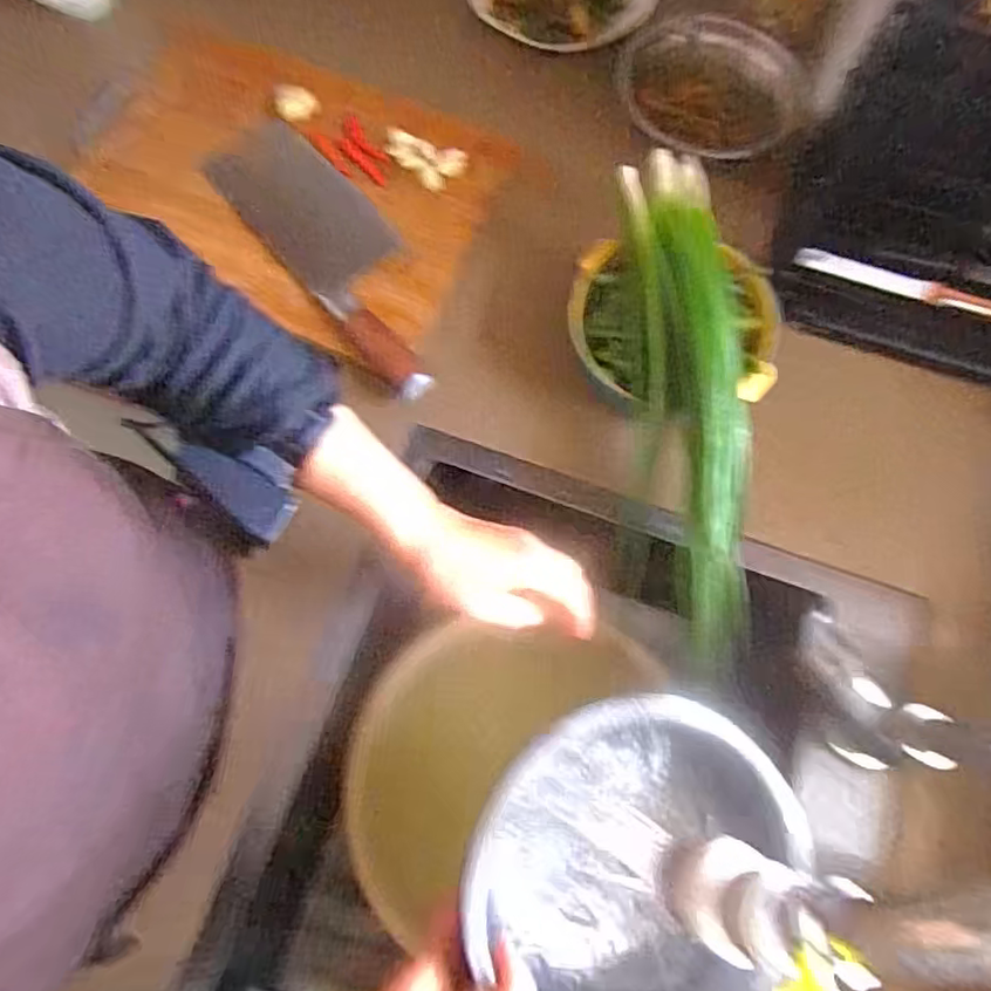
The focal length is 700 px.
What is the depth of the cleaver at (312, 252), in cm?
63.2
